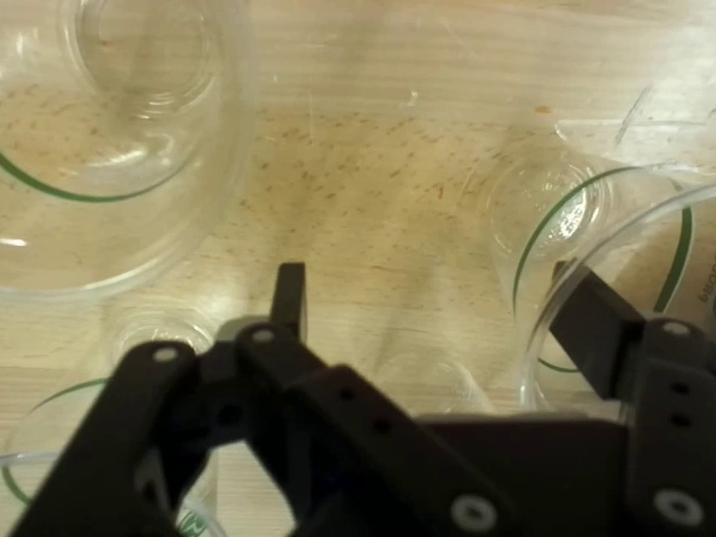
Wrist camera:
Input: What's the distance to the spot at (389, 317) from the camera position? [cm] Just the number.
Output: 24.7
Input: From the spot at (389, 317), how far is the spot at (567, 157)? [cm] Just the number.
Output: 10.0
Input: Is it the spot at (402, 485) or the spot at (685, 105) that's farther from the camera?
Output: spot at (685, 105)
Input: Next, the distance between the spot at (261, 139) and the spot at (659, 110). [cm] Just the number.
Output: 15.7
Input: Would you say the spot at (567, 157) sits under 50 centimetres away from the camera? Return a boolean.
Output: True
